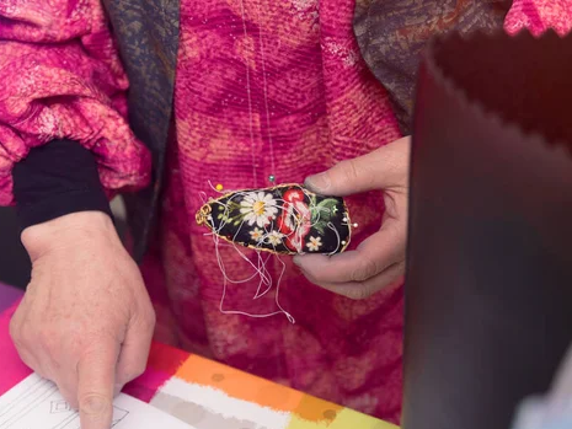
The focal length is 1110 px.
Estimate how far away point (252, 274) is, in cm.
83.2
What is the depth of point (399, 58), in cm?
71.4
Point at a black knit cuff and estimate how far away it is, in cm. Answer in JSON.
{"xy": [57, 183], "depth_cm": 76.0}
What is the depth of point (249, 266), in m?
0.830
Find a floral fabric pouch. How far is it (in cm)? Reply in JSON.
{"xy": [279, 220], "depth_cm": 69.9}
